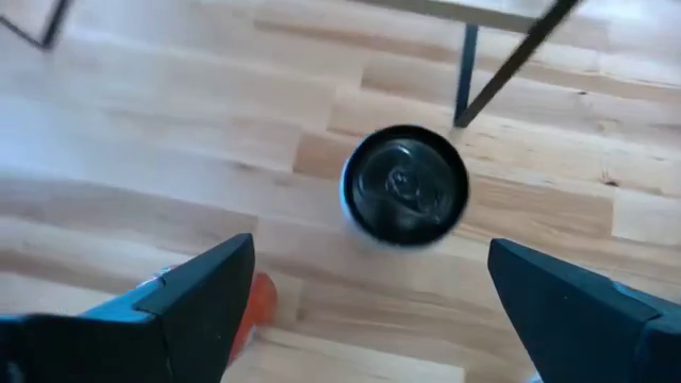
Say whether the black-topped can is less than 90 millimeters from the pincer tips. Reply YES or NO. YES
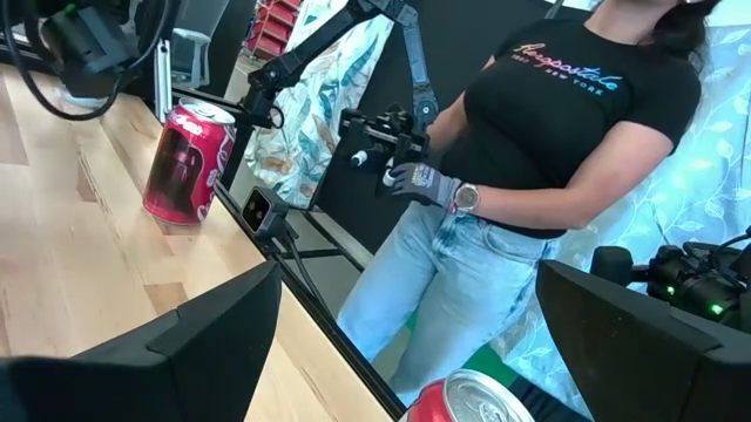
Say whether the red can at 196,142 is less than 200 millimeters from the pincer tips. Reply YES or NO. NO
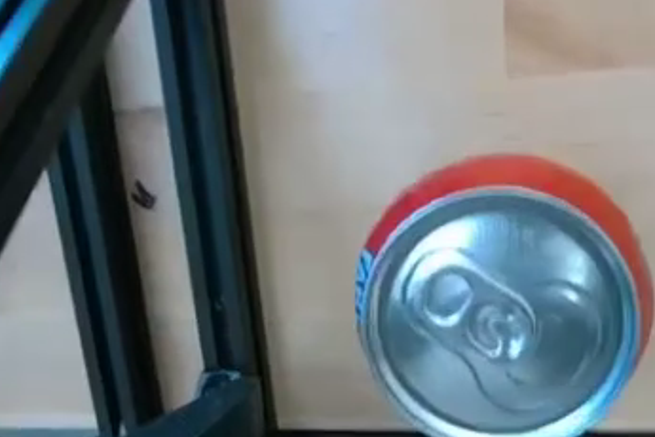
Say whether the round aluminium-topped can is less than 13 millimeters from the pincer tips. Reply YES or NO. NO
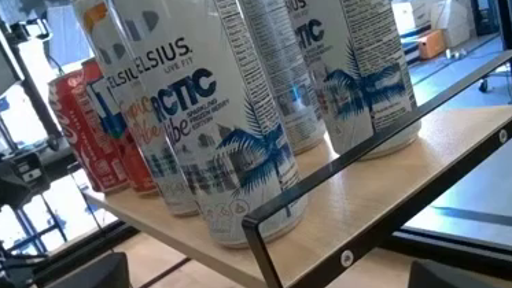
Say whether the red canned beverage at 96,152 is less than 200 millimeters from the pincer tips. Reply YES or NO. NO
